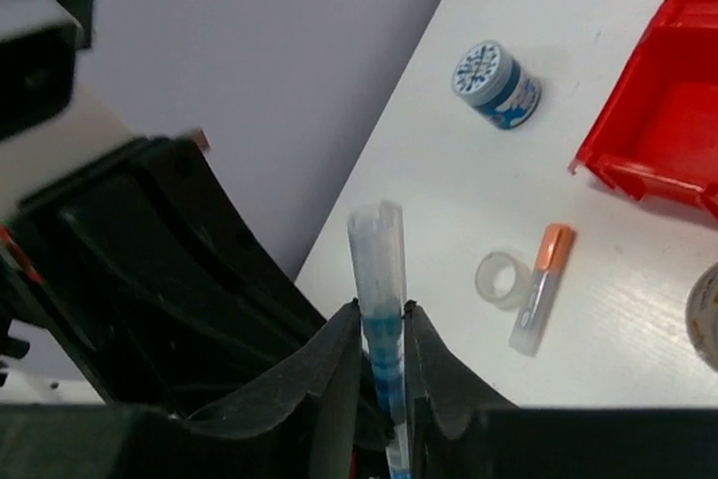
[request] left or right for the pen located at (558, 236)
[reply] The answer is right.
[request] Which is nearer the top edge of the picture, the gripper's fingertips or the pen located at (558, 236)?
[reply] The pen located at (558, 236) is closer to the top edge than the gripper's fingertips.
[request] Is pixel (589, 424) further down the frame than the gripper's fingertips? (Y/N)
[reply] Y.
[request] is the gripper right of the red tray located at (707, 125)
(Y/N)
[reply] N
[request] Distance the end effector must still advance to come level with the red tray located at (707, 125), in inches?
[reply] Approximately 10.2 inches.
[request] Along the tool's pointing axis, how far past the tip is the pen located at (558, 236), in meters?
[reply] The pen located at (558, 236): 0.225 meters.
